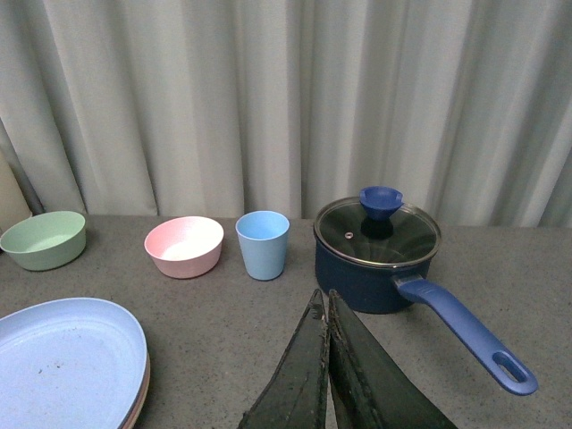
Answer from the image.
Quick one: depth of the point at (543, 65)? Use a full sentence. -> From where the picture was taken, the point at (543, 65) is about 555 mm away.
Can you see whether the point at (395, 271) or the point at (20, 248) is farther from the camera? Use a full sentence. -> Seen from the camera, of the point at (395, 271) and the point at (20, 248) the further one is the point at (20, 248).
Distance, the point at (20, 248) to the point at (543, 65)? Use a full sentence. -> The vector from the point at (20, 248) to the point at (543, 65) has a length of 887 mm.
